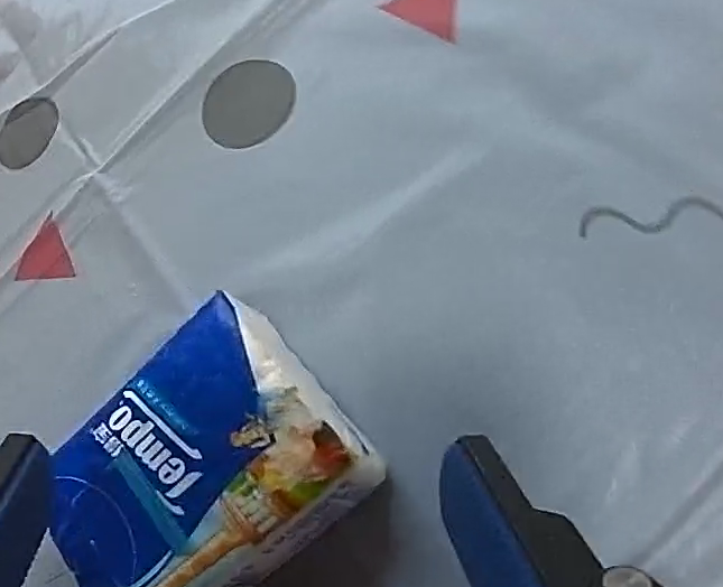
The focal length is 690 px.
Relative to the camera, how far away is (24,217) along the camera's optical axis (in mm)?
219

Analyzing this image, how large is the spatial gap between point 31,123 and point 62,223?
52mm

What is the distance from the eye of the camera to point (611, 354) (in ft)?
0.487

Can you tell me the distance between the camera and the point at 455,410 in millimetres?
156

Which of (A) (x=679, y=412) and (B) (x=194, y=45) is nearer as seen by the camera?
(A) (x=679, y=412)

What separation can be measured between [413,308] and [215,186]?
7.2 centimetres

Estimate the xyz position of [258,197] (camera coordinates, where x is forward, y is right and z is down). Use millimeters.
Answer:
(191, -29, -27)

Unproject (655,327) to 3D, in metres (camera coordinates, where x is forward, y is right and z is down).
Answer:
(0.147, 0.067, 0.008)

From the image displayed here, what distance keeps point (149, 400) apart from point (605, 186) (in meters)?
0.118

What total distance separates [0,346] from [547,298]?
0.171 meters

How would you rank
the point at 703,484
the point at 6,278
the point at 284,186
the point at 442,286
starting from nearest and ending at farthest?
the point at 703,484
the point at 442,286
the point at 284,186
the point at 6,278

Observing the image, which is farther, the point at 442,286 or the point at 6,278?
the point at 6,278

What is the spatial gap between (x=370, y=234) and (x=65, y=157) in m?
0.118

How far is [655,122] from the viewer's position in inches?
6.32

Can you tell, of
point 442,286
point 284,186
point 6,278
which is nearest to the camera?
point 442,286

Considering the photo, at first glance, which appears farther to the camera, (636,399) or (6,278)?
(6,278)

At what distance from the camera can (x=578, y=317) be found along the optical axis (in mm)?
154

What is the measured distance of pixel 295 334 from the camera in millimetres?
175

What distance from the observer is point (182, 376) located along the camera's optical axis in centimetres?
14.5

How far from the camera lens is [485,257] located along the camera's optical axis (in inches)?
6.50

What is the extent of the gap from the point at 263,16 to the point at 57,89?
0.284 ft

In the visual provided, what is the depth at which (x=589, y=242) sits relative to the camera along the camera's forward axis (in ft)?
0.518

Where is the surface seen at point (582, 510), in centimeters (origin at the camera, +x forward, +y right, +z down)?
(14.0, 4.9, 4.7)
